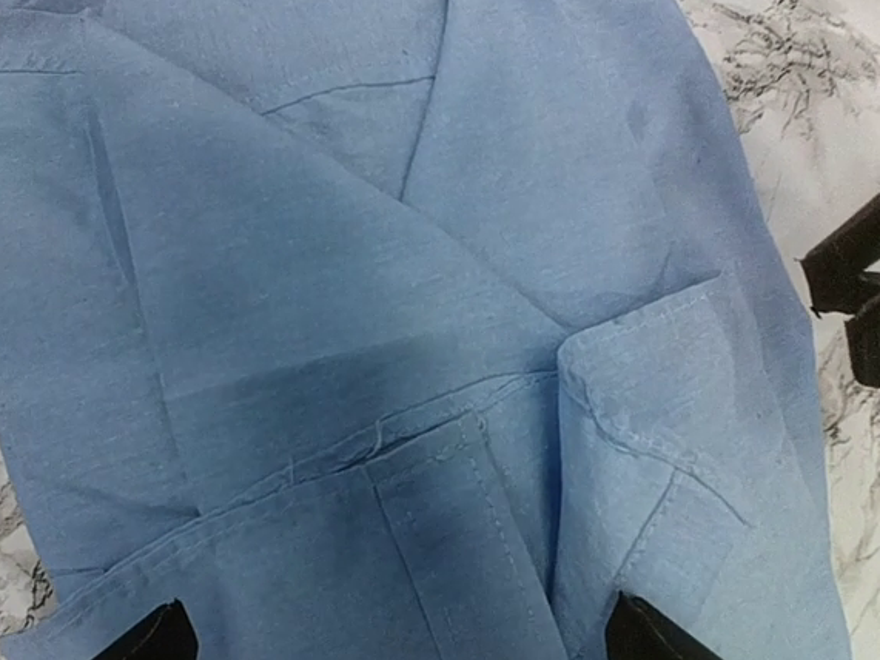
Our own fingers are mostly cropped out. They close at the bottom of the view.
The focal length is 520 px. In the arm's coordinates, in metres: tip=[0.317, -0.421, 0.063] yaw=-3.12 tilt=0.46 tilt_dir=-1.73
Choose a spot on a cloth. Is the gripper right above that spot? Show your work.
Cloth: at (389, 323)
Where the gripper would land: (391, 586)
Gap right in the image ≈ 0.000 m
Gap up in the image ≈ 0.064 m
Image right, in the arm's axes = (cos(yaw), sin(yaw)) = (cos(-3.12), sin(-3.12)) = (-1.000, -0.022)
Image up, in the arm's axes = (-sin(yaw), cos(yaw)) = (0.022, -1.000)
Move = gap right × image right + gap up × image up = 0.000 × (-1.000, -0.022) + 0.064 × (0.022, -1.000) = (0.001, -0.064) m
Target = tip + move = (0.317, -0.421) + (0.001, -0.064) = (0.318, -0.485) m
Length of the move = √(0.001² + (-0.064)²) = 0.064 m
Lined up (within 0.02 m)? 0.064 ≥ 0.02, so no
